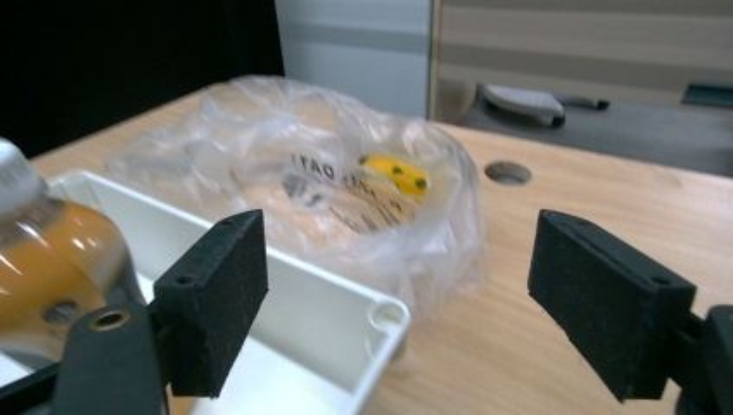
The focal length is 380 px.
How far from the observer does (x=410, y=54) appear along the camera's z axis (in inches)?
56.58

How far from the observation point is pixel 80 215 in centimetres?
14.8

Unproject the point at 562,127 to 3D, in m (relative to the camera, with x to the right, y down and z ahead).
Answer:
(0.937, -0.380, 1.779)

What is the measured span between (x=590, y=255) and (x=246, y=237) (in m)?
0.074

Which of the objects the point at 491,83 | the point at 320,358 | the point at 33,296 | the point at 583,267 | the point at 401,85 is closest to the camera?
the point at 583,267

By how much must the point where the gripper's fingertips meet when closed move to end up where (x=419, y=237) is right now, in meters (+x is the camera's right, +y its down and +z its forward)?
(0.025, 0.013, 0.123)

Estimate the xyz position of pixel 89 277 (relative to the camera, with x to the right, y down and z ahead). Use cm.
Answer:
(-10.5, 2.7, 14.2)

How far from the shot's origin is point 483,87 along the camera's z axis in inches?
77.08

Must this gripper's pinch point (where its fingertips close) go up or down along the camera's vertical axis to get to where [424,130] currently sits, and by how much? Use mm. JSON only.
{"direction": "up", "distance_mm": 69}

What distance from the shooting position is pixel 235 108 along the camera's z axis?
37.4 centimetres

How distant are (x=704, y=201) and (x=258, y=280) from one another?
0.437m

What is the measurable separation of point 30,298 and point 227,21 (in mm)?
1510

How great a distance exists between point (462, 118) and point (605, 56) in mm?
774

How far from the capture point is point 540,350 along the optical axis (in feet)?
0.794

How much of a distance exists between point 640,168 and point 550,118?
1606 mm

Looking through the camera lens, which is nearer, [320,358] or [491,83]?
[320,358]

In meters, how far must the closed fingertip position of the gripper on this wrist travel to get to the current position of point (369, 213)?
0.237

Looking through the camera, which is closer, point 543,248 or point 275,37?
point 543,248

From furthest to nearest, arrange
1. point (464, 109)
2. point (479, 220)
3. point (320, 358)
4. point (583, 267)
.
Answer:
point (464, 109) → point (479, 220) → point (320, 358) → point (583, 267)

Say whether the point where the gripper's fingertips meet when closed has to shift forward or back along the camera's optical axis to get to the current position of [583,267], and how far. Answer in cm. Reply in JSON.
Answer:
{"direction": "back", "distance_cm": 3.4}

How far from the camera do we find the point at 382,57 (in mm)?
1499

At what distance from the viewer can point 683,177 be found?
388 millimetres

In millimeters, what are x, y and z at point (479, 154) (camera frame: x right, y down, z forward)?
(135, -62, 446)

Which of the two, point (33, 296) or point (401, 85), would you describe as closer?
point (33, 296)

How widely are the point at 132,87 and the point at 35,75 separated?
0.258m

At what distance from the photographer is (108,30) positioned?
4.001 feet

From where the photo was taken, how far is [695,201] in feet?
1.167
